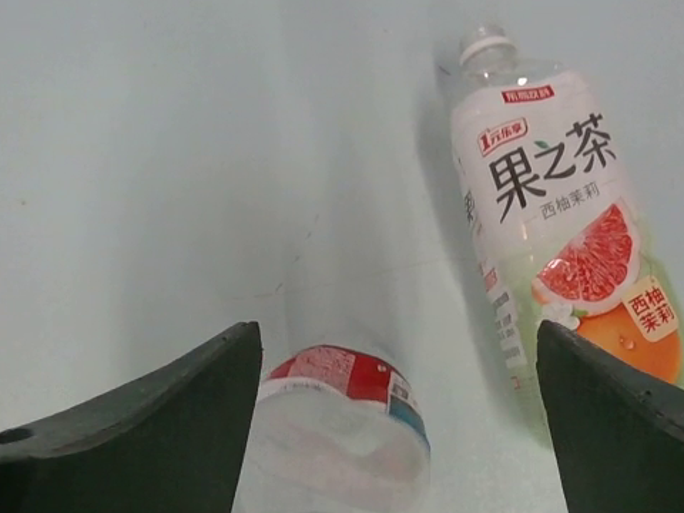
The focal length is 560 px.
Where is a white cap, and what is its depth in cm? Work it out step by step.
Pixel: (488, 34)
Edges: (461, 48), (504, 34)
Span in pixels = sqrt((504 - 461)^2 + (48 - 34)^2) = 45 px
Physical span ≈ 2.4 cm
Distance from the camera = focal length * physical span / span in pixels = 560 * 2.4 / 45 = 29.9 cm
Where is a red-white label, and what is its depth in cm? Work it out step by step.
Pixel: (510, 130)
Edges: (479, 146), (526, 121)
Span in pixels = sqrt((526 - 479)^2 + (146 - 121)^2) = 53 px
Physical span ≈ 2.5 cm
Distance from the camera = focal length * physical span / span in pixels = 560 * 2.5 / 53 = 26.4 cm
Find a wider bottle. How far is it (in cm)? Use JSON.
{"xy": [557, 225], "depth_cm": 24.5}
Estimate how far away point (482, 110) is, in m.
0.26
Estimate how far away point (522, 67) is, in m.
0.28
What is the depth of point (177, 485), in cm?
9.7
